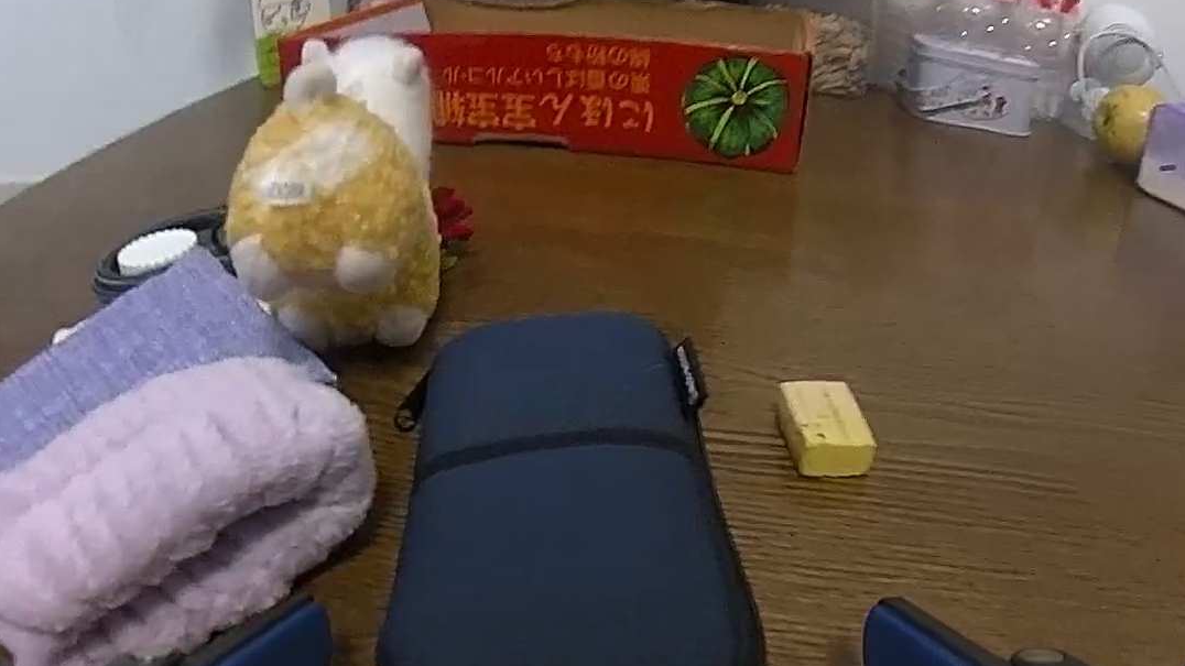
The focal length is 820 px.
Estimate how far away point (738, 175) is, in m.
0.43
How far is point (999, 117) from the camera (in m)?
0.57
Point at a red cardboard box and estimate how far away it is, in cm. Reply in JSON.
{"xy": [587, 75], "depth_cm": 43.0}
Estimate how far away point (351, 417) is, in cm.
17.5
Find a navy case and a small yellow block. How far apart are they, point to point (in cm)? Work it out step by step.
Navy case: at (569, 622), depth ≈ 14.6 cm
Small yellow block: at (819, 417), depth ≈ 22.5 cm
Gap in the image plane ≈ 7.6 cm
Depth gap = 22.5 - 14.6 = 7.9 cm
Total distance = √(gap in the image plane² + depth gap²) = √(7.6² + 7.9²) = 11.0 cm
